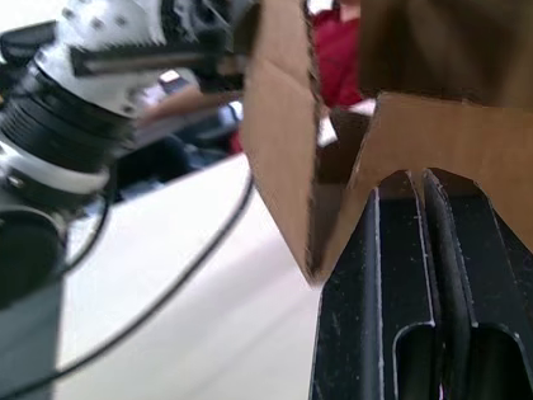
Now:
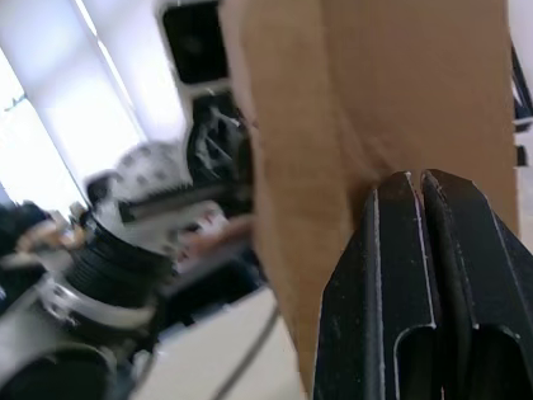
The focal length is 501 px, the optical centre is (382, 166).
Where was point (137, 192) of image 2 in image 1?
[92, 38]
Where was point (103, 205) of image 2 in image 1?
[48, 49]
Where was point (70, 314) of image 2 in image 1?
[11, 172]
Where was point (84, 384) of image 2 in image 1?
[32, 247]
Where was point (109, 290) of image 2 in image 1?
[60, 147]
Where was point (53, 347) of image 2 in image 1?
out of view
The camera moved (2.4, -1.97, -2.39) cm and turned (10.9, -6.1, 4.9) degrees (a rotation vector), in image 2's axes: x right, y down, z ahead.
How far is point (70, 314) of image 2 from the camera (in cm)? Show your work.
Match in image 1: (11, 172)
Lens distortion: too large to triangulate
Depth by eye ≈ 28.7 cm
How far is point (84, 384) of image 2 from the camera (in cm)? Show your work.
Match in image 1: (32, 247)
Lens distortion: small
With the camera's turn undone = (32, 247) rotated by (-10.9, 6.1, -4.9) degrees = (102, 368)
Shift in x = 102 - 84 = 18 px
Pixels from centre = 102 - 382 = -280 px
Depth = (focal length × move right - pixels from centre × move ahead) / shift = (501 × 2.4 - (-280) × (-2.39)) / 18 = (1202.4 - 669.2) / 18 = 533.2 / 18 = 29.6 cm
